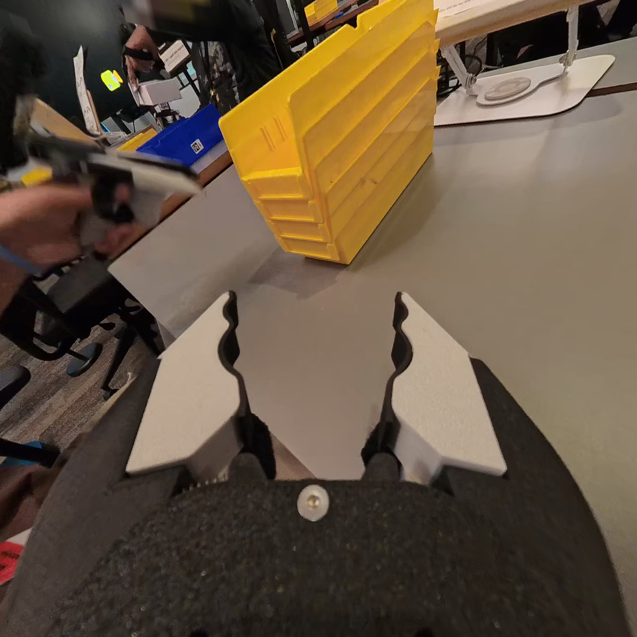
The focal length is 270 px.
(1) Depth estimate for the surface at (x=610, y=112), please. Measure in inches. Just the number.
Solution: 12.8
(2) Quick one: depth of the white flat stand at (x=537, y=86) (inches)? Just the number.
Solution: 16.2
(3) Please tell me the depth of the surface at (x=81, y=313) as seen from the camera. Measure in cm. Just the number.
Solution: 104.2
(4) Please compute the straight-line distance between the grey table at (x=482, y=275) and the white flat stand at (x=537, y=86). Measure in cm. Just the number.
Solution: 39.8
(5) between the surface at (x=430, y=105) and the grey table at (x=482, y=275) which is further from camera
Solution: surface at (x=430, y=105)
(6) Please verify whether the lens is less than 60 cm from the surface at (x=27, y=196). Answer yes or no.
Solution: yes
